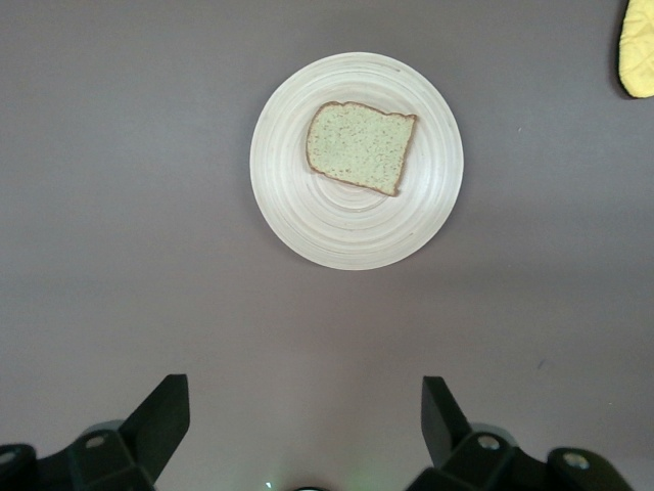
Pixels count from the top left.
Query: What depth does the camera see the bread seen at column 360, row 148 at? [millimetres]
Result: 564 mm
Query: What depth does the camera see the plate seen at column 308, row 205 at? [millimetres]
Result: 602 mm
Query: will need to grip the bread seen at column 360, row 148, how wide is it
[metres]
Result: 0.141 m
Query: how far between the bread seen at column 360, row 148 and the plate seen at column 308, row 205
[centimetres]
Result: 11.4 cm
